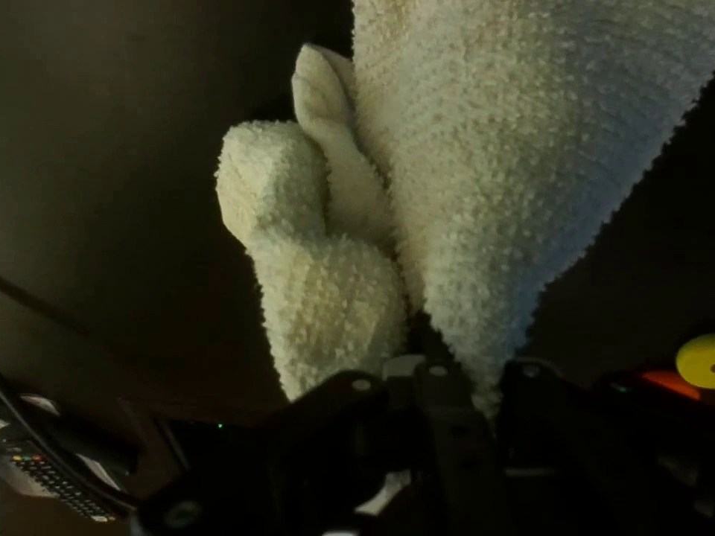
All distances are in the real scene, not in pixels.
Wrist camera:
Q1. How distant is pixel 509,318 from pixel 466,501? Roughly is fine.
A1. 3 inches

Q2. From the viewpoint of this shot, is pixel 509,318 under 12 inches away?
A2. yes

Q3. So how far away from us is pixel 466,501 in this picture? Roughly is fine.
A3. 3 inches

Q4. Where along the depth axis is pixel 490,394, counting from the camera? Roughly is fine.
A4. 5 inches

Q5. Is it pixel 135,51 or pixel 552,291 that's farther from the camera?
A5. pixel 552,291

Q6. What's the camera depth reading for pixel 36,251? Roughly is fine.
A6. 13 inches

